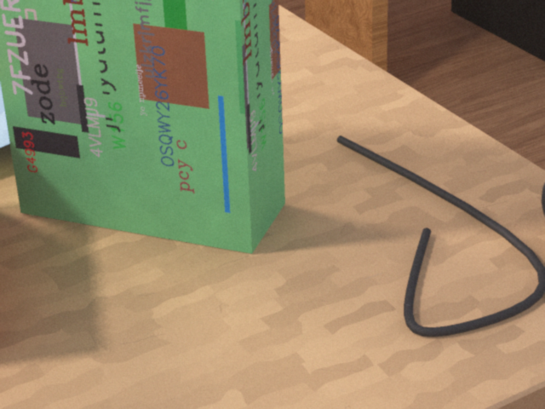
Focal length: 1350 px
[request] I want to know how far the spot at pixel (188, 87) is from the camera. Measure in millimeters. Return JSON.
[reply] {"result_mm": 772}
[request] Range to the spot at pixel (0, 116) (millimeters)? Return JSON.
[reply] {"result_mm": 973}
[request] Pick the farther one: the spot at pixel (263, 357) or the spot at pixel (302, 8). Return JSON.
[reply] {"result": "spot at pixel (302, 8)"}
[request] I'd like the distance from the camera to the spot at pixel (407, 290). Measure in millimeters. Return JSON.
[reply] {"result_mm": 774}
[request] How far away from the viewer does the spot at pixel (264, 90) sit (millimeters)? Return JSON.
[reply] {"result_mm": 793}
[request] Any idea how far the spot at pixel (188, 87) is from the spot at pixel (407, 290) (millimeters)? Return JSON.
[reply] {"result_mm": 171}
